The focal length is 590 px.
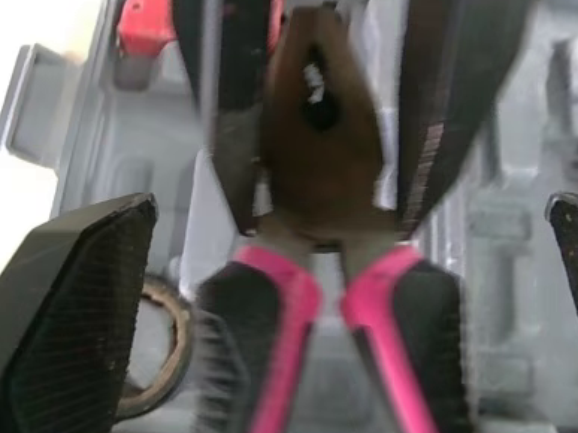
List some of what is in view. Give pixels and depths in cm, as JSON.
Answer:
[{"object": "dark tape roll", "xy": [157, 342], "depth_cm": 19.0}]

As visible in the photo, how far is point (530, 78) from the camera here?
22.1 cm

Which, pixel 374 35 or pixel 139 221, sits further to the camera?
pixel 374 35

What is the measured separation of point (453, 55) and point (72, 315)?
0.206ft

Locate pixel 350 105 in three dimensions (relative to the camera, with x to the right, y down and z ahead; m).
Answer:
(0.012, -0.023, 0.118)

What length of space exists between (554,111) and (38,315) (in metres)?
0.216

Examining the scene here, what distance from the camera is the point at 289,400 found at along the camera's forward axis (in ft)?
0.305

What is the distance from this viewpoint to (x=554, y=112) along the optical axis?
0.742 feet

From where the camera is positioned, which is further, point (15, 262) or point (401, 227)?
point (401, 227)

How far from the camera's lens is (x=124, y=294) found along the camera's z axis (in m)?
0.087

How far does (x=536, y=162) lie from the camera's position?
21.1 centimetres

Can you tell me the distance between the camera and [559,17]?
0.241 m

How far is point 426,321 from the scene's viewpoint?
0.099 meters

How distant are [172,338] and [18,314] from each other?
0.132 m

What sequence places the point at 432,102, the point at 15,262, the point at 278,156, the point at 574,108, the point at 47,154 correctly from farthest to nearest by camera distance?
the point at 574,108
the point at 47,154
the point at 278,156
the point at 432,102
the point at 15,262

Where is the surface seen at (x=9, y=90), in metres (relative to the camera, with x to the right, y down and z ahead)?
(-0.090, -0.041, 0.188)

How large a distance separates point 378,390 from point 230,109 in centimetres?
5.1

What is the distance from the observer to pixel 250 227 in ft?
0.350
